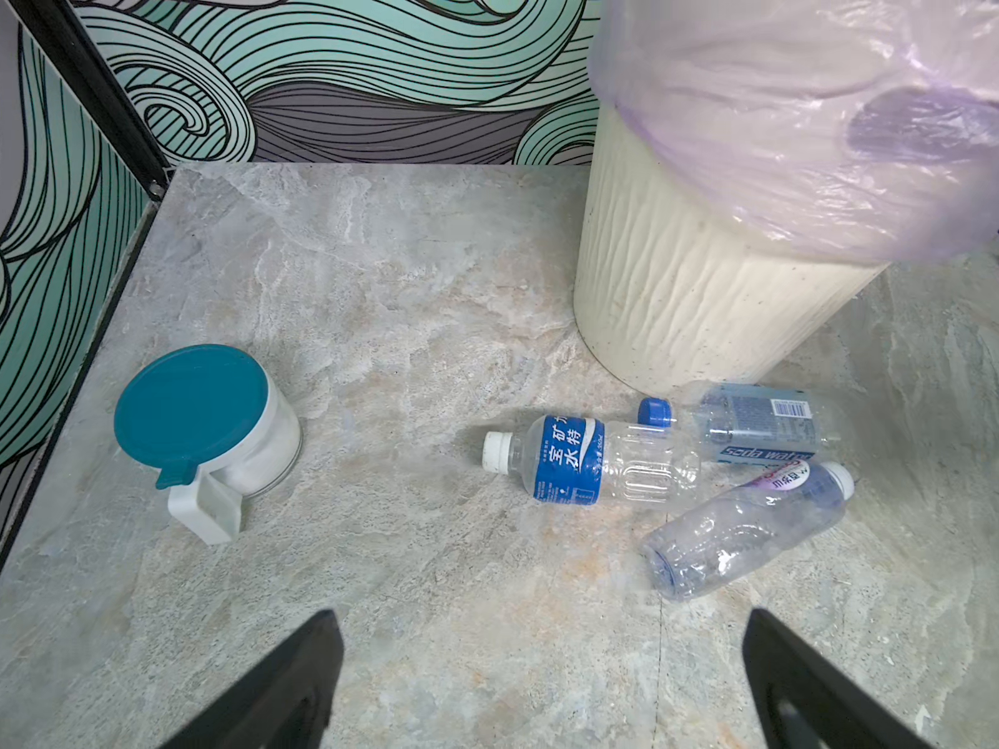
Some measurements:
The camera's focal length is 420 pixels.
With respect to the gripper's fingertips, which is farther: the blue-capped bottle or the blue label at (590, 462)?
The blue-capped bottle.
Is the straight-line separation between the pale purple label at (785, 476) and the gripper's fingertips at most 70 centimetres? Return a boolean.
True
